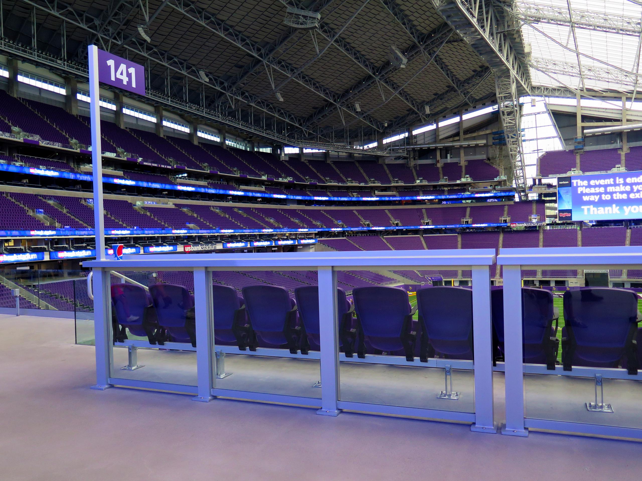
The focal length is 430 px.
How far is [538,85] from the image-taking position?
3769cm

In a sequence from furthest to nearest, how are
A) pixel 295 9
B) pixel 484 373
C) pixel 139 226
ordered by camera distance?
pixel 139 226, pixel 295 9, pixel 484 373

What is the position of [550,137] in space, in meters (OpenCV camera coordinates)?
(23.35, -10.43, 43.69)

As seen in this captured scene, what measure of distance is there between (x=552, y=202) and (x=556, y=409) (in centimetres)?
4736

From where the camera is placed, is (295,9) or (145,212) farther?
(145,212)

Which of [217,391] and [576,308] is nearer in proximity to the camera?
[576,308]

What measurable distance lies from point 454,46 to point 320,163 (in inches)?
871

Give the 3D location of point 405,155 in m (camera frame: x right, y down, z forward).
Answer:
(9.96, -9.96, 50.62)

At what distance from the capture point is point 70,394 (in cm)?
387

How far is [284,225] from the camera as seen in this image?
39906 millimetres

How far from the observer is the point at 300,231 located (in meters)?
40.5

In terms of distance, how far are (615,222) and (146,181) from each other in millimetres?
37488

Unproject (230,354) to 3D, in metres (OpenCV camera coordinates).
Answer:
(-0.78, 0.99, 3.73)

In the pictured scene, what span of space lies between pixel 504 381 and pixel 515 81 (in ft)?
103

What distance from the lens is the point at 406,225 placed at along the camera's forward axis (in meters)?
48.4

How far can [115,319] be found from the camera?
420cm

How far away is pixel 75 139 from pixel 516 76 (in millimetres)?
28516

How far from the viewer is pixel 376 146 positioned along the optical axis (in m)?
50.7

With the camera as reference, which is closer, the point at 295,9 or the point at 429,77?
the point at 295,9

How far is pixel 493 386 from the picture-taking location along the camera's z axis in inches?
133

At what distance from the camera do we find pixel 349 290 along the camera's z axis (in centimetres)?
344

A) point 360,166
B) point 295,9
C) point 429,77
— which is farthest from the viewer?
point 360,166

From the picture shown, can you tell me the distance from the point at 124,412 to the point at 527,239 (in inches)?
1744
